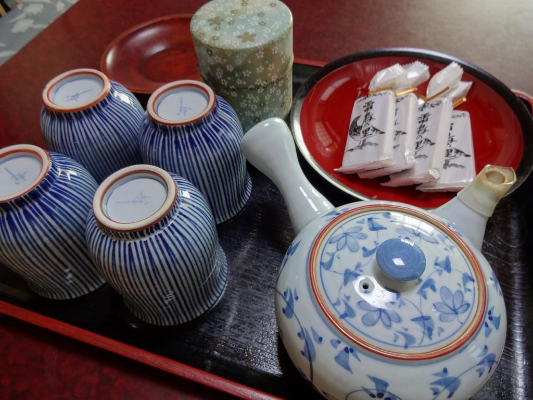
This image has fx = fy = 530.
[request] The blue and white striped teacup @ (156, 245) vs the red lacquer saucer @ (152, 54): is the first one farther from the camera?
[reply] No.
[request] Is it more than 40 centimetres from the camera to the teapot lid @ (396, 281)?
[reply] No.
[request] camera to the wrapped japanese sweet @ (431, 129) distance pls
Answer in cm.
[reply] 35.9 centimetres.
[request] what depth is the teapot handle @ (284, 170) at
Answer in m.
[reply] 0.299 metres.
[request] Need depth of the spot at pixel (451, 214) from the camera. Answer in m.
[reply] 0.270 metres.
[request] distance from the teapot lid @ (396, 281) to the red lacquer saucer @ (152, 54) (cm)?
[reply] 32.9 centimetres.
